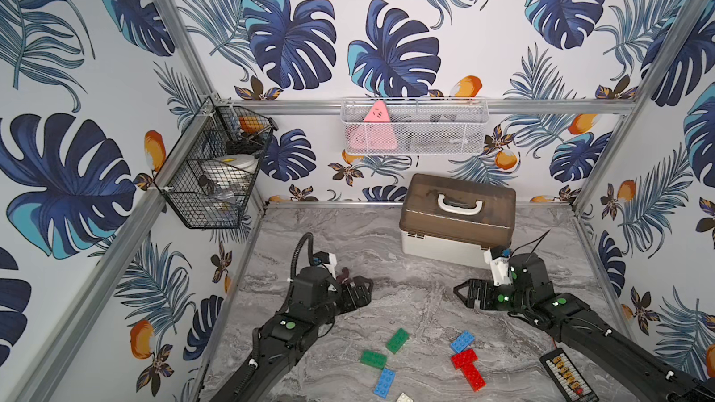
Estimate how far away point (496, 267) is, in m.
0.766
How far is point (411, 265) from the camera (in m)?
1.066
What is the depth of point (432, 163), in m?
1.145
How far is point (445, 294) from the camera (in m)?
1.004
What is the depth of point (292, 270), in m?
0.610
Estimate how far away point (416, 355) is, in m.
0.890
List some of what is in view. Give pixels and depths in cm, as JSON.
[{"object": "black abacus tray", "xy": [560, 366], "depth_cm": 85.0}, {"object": "black wire basket", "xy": [209, 180], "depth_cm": 83.8}, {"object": "pink triangle card", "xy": [372, 134], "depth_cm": 89.0}, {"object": "white bowl in basket", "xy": [248, 162], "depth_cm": 85.1}]
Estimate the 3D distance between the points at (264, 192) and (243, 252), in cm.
24.1
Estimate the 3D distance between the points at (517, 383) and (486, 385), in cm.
8.4
